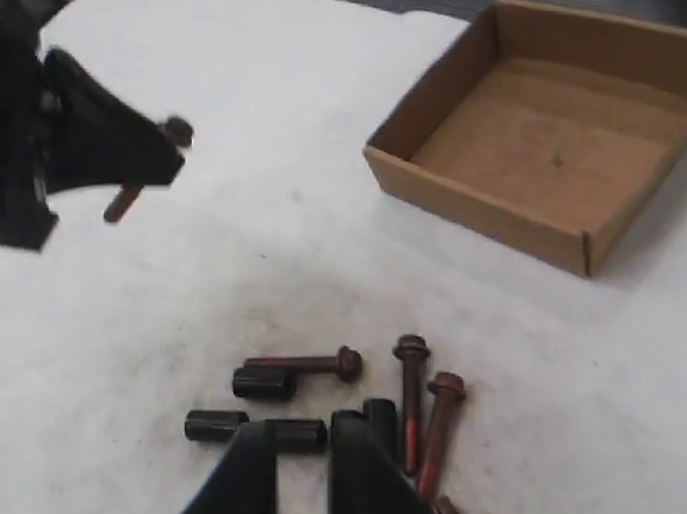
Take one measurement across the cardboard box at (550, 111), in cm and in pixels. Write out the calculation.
Actual size ≈ 15.9 cm
Edges: (469, 225), (619, 17)
Apparent size = √((619 - 469)² + (225 - 17)²) = 256 px
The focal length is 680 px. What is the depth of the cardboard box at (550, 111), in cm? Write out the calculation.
Depth = focal length × actual size / apparent size = 680 × 15.9 / 256 = 42.2 cm
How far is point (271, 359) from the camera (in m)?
0.404
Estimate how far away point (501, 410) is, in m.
0.348
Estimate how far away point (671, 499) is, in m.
0.301
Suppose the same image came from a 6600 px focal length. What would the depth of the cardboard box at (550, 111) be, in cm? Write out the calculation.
Depth = focal length × actual size / apparent size = 6600 × 15.9 / 256 = 409.9 cm
